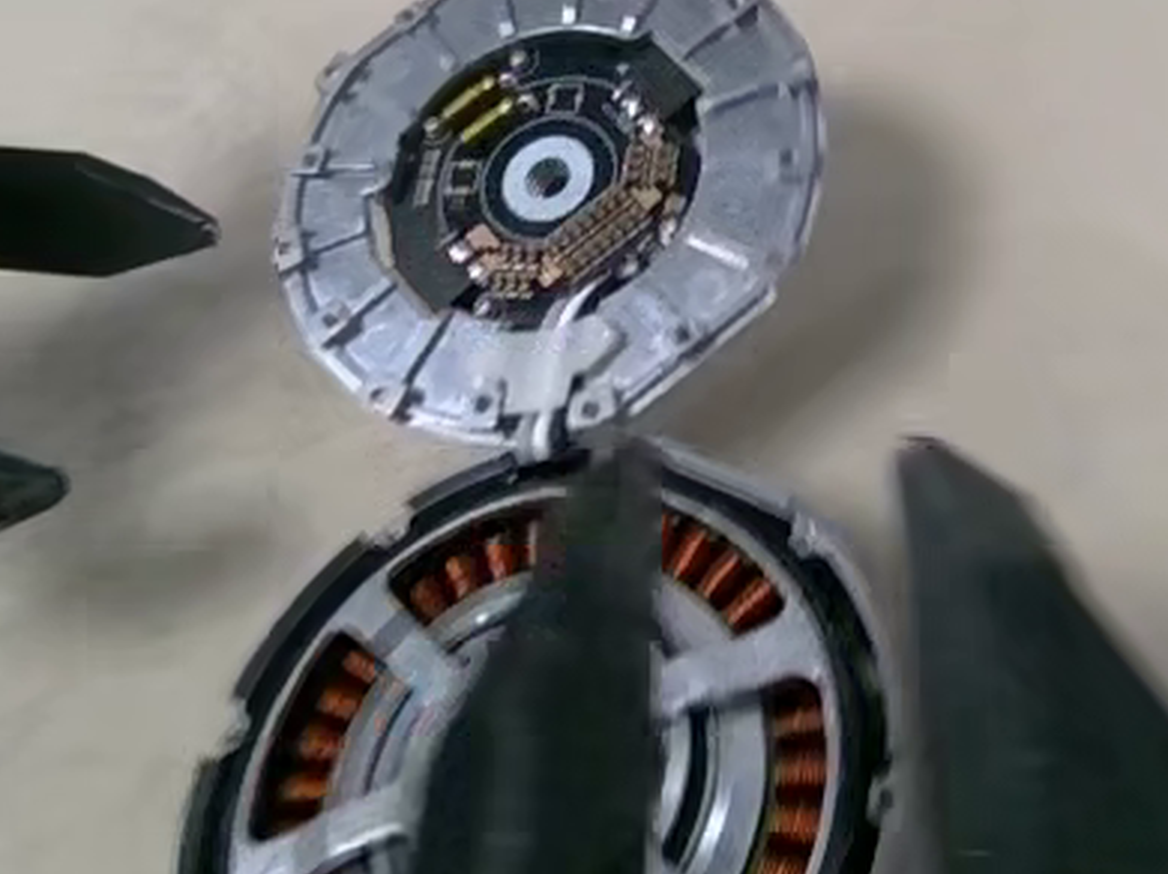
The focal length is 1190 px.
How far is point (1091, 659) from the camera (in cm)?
7.2
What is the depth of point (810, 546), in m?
0.135
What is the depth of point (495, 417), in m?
0.157
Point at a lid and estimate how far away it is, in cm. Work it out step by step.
Position in the image: (558, 178)
Edges: (325, 361), (778, 12)
Size in pixels = sqrt((778 - 325)^2 + (361 - 12)^2) = 572 px
Physical size ≈ 8.2 cm
Depth = focal length * physical size / size in pixels = 1190 * 8.2 / 572 = 17.1 cm
